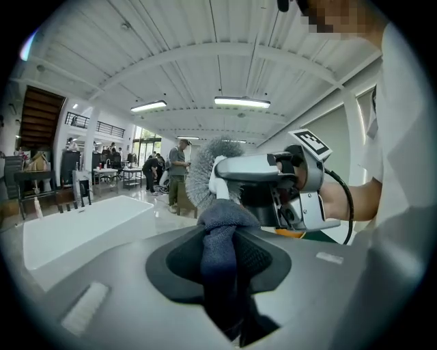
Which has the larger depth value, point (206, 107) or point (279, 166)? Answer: Point (206, 107)
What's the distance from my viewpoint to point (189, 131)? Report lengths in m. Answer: 4.72m
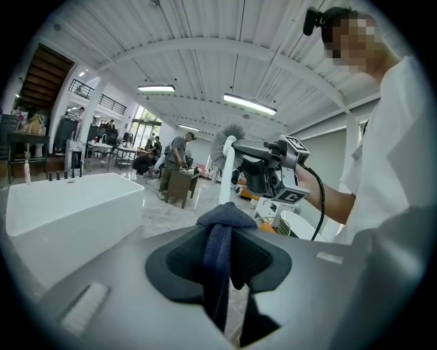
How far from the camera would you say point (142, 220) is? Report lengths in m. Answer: 1.28m
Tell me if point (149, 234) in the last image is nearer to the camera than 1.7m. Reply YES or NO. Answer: YES
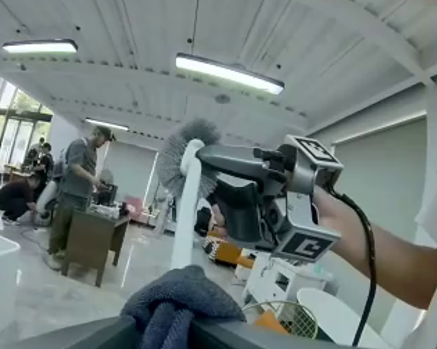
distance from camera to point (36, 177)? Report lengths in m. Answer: 2.57m
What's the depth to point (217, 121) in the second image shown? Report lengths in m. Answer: 4.20m
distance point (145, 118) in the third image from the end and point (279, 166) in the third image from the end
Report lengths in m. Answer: 4.53m
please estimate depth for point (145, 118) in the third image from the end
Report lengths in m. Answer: 3.06m
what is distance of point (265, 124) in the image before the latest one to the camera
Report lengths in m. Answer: 2.90m
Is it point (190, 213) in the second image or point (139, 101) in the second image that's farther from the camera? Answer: Point (139, 101) in the second image
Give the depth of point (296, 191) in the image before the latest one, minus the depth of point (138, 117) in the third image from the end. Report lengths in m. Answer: -2.95m
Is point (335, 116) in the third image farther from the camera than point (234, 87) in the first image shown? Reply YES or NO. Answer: YES
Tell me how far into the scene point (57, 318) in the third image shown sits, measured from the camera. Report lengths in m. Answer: 1.00m
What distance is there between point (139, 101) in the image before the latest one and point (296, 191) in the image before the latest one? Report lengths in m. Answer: 5.30m
